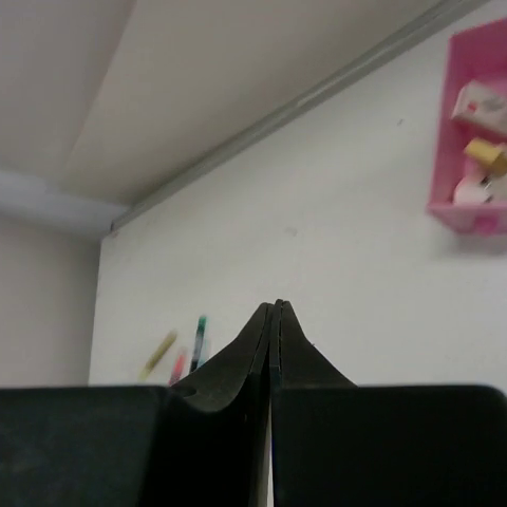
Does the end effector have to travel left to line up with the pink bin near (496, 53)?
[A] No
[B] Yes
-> [A]
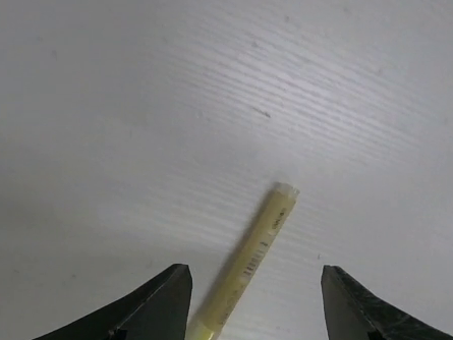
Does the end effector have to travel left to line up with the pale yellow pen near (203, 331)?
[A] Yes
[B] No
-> [A]
